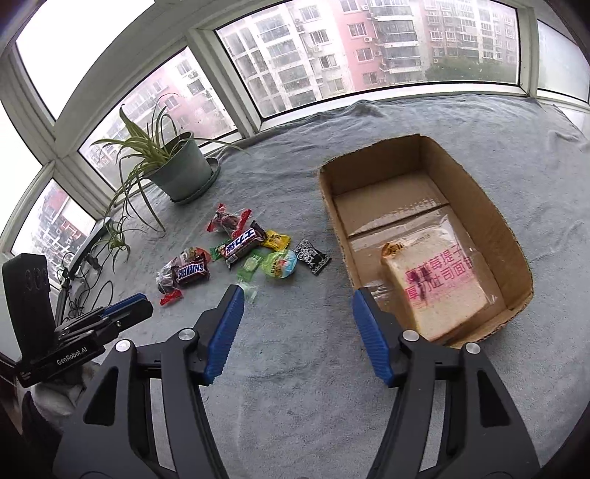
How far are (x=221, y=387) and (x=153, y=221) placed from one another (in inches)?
17.86

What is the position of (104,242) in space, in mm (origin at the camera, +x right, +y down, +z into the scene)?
(-678, 33, 590)

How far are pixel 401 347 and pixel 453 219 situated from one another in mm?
246

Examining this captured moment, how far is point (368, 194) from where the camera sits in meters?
0.310

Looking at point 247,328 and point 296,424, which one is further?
point 247,328

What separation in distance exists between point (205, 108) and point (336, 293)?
55.5 cm

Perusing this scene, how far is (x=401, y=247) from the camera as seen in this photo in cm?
20.8

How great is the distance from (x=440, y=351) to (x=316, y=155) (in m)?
0.396

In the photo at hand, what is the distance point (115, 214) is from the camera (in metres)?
0.676

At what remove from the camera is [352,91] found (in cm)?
47.9

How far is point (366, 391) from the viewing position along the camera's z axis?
0.178m

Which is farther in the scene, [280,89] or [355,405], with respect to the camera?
[280,89]

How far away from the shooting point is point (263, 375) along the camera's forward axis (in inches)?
8.63

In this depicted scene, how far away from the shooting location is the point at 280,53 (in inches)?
15.81

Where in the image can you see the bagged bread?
(435, 287)

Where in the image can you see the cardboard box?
(492, 236)

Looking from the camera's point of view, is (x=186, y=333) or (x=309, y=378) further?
(x=309, y=378)

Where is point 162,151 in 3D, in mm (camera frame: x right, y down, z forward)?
(-294, -179, 413)

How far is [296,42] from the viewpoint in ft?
1.246
